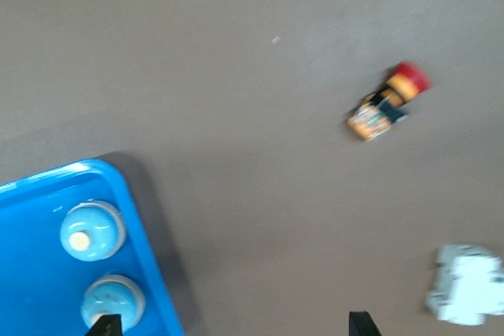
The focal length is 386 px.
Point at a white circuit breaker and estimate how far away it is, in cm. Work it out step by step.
Position in the image: (472, 285)
Endpoints: (463, 325), (483, 248)
Size in pixels = √((483 − 463)² + (325 − 248)²) = 80 px
Real size ≈ 8.4 cm
Depth = focal length × real size ÷ size in pixels = 386 × 8.4 ÷ 80 = 40.5 cm
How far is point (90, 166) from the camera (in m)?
0.368
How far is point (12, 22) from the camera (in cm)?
37.7
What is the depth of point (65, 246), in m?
0.383
